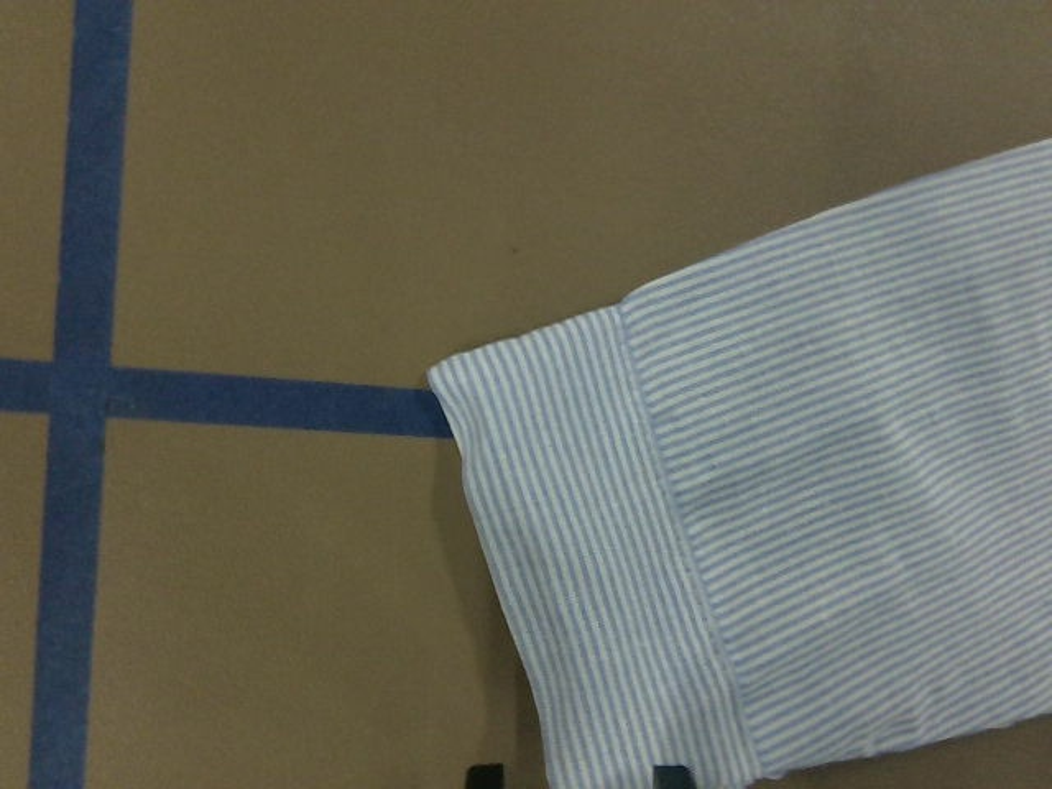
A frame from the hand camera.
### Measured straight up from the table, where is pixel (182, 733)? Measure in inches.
0 in.

